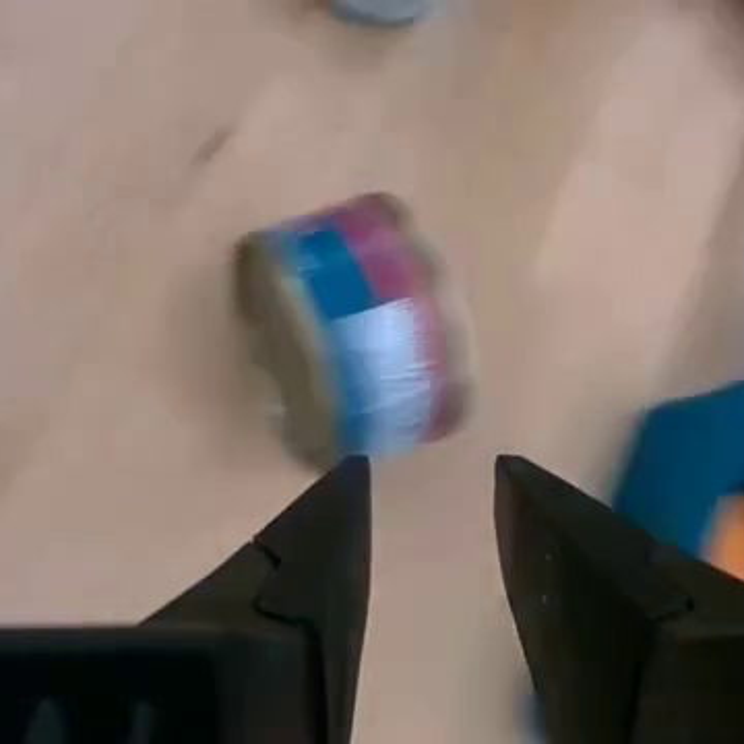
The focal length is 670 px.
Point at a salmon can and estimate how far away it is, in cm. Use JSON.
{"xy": [354, 327], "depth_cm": 18.5}
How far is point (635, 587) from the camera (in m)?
0.064
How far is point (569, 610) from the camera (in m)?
0.076
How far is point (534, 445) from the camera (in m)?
0.303
